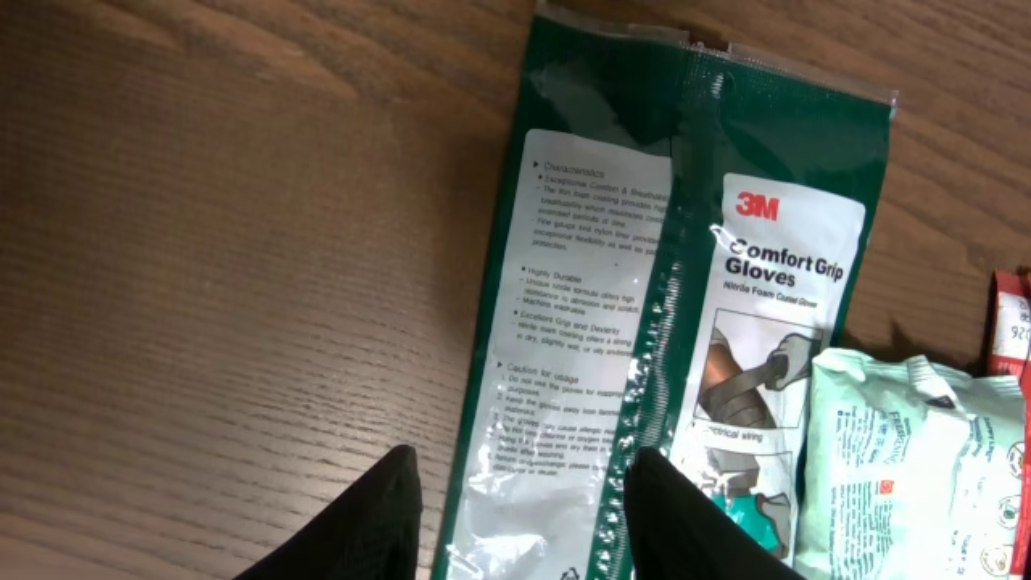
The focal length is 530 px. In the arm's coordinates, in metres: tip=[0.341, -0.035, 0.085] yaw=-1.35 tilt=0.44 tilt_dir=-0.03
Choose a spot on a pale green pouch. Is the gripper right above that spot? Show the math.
Pale green pouch: at (910, 506)
Going straight down, the gripper lands at: (486, 380)
Gap right in the image: about 0.152 m
Gap up in the image: about -0.045 m
Image right, in the arm's axes = (cos(yaw), sin(yaw)) = (cos(-1.35), sin(-1.35)) = (0.219, -0.976)
Image up, in the arm's axes = (-sin(yaw), cos(yaw)) = (0.976, 0.219)
Move = gap right * image right + gap up * image up = 0.152 * (0.219, -0.976) + (-0.045) * (0.976, 0.219) = (-0.011, -0.158) m
Goal = tip + move = (0.341, -0.035) + (-0.011, -0.158) = (0.330, -0.193) m
Distance to move = sqrt((-0.011)^2 + (-0.158)^2) = 0.158 m
Lined up (within 0.02 m)? 0.158 >= 0.02, so no
